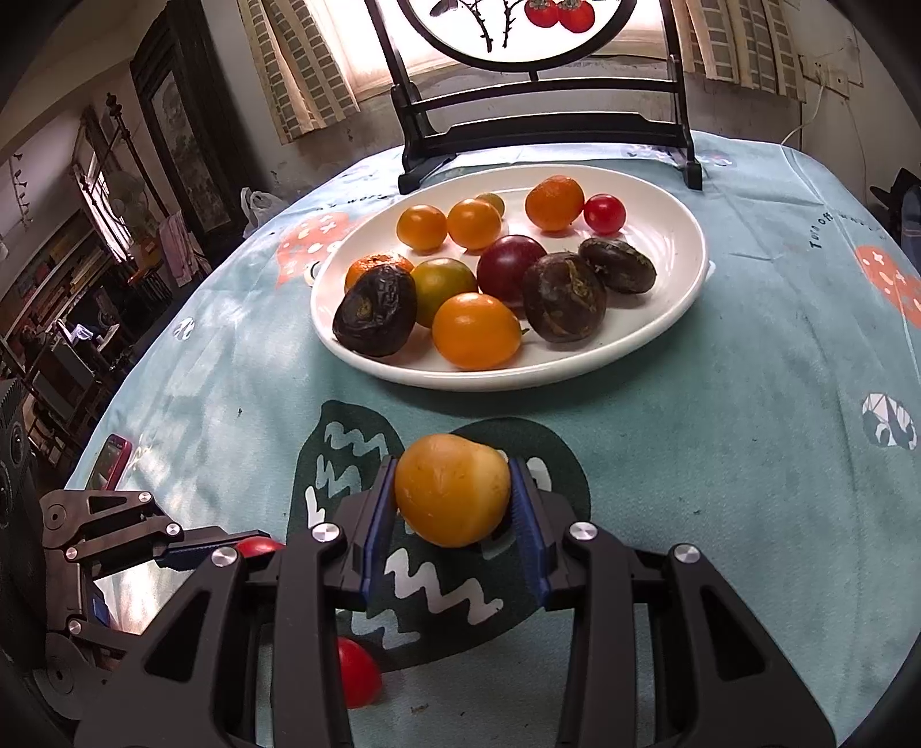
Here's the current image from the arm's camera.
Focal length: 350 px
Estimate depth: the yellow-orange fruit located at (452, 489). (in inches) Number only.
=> 4.0
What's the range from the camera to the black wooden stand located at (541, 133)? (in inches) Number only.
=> 13.7
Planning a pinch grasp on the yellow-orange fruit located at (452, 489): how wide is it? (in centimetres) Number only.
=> 3.7
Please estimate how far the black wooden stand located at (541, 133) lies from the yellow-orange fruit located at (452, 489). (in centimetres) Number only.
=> 42.4
